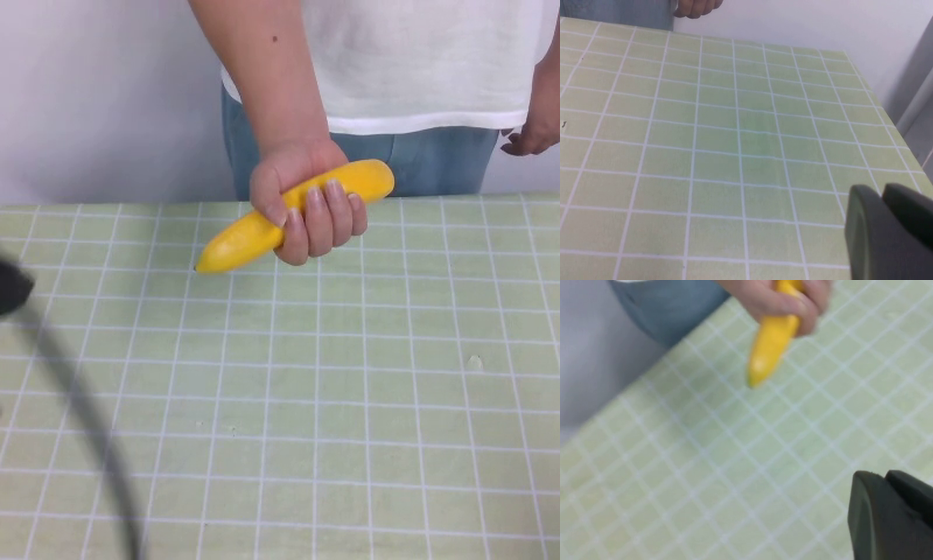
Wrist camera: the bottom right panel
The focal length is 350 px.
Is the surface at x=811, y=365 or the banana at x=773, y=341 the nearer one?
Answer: The banana at x=773, y=341
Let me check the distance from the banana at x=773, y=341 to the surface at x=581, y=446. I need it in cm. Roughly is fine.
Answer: ~41 cm
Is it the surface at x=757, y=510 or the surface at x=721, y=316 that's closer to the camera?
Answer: The surface at x=757, y=510
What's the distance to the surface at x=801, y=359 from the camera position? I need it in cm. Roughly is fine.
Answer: ~57 cm
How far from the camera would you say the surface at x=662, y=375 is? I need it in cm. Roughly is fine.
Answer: ~62 cm
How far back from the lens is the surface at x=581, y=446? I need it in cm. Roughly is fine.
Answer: ~60 cm
